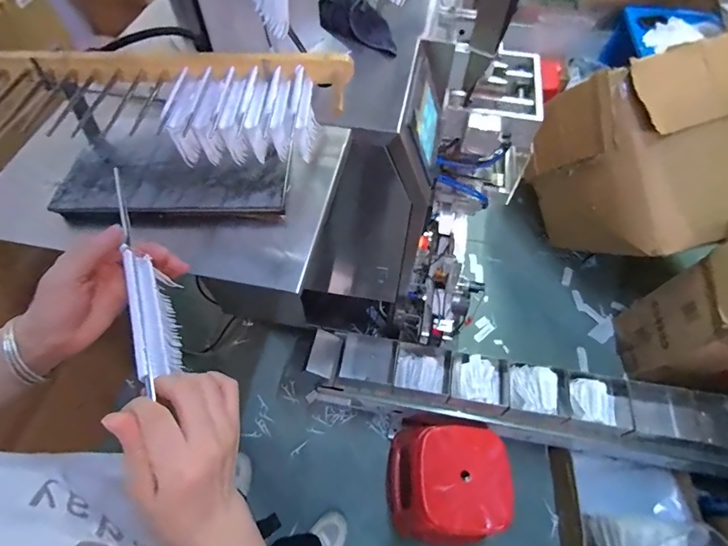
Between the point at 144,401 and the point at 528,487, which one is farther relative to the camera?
the point at 528,487

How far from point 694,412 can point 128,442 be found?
1.29 meters

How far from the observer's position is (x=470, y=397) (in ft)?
3.38

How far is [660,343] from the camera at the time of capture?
124.5 centimetres

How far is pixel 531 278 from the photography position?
165.7 centimetres

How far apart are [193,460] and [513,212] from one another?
1702mm

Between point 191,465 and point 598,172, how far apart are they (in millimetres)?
1350

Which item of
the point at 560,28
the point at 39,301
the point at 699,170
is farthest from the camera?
the point at 560,28

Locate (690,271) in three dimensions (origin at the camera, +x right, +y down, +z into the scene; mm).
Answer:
(980, -5, 1180)

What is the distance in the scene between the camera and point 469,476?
38.33 inches

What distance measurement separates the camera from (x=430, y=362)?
3.693 ft

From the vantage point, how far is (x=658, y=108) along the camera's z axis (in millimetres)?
1077

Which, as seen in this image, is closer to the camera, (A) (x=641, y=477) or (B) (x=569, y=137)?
(A) (x=641, y=477)

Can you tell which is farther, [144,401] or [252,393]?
[252,393]

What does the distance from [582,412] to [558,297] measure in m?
0.72

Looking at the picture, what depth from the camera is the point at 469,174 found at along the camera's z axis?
46.53 inches

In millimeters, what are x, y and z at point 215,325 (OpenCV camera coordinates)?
(-539, 189, 1430)

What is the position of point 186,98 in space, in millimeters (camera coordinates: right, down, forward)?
(-205, -202, 453)

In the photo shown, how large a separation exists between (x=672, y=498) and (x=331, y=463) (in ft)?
3.27

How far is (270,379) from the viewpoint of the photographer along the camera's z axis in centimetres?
134.5

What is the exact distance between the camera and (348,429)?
4.208 ft

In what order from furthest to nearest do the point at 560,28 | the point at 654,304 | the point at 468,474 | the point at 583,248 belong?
1. the point at 560,28
2. the point at 583,248
3. the point at 654,304
4. the point at 468,474

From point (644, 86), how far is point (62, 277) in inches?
54.65
